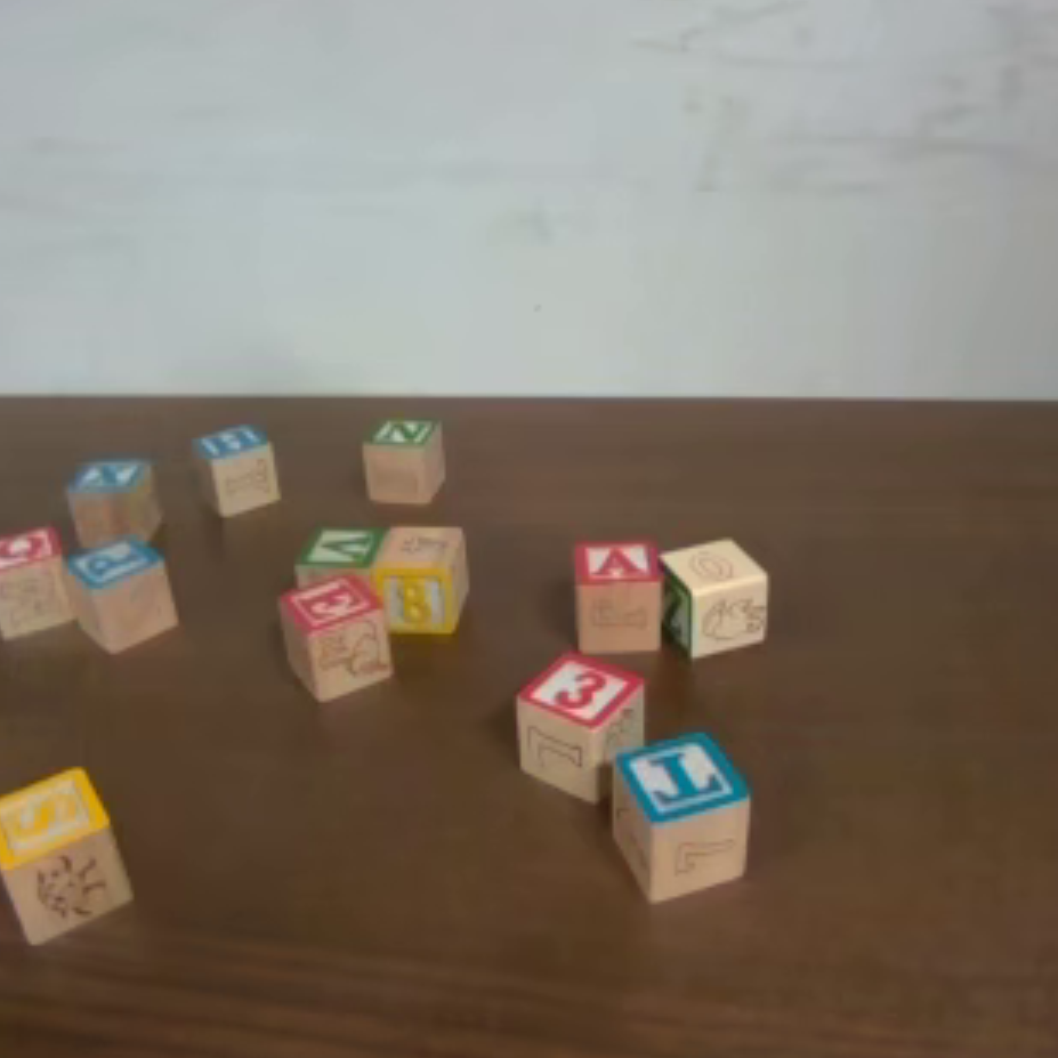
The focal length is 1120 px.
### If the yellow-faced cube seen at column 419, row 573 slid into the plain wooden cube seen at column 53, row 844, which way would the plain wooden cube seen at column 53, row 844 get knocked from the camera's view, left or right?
left

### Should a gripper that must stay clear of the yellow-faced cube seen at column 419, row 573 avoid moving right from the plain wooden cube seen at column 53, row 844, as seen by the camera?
yes

